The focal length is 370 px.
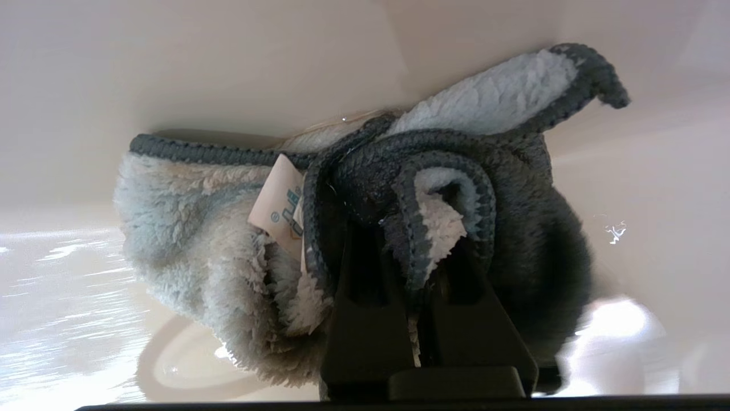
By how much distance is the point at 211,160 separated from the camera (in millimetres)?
126

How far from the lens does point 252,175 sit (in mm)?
130

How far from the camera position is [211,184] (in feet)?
0.42
